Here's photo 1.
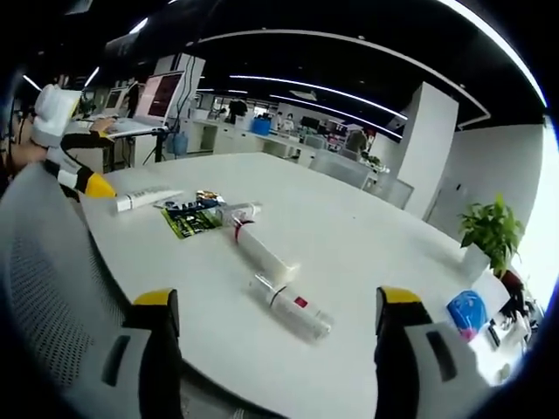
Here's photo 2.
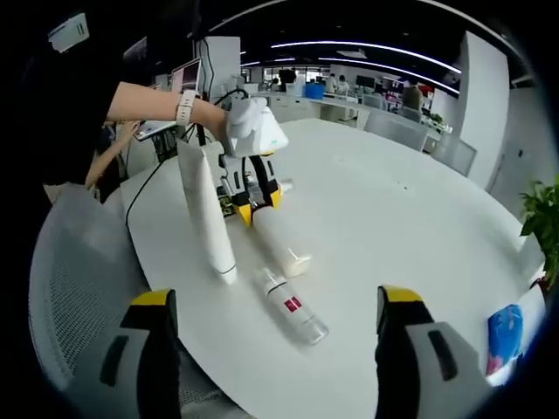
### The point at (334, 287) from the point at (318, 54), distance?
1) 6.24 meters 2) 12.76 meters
1

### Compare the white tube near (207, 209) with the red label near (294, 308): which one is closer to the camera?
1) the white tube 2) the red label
1

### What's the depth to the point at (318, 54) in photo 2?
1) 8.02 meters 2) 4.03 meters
2

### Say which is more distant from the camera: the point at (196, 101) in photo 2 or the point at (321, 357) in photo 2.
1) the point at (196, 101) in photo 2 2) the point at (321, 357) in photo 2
1

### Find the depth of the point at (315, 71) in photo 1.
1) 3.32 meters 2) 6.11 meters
1

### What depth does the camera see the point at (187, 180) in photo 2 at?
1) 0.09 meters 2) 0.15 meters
2

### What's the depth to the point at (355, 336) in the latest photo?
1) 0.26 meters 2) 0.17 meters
2

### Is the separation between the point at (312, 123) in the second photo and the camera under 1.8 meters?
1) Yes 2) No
1

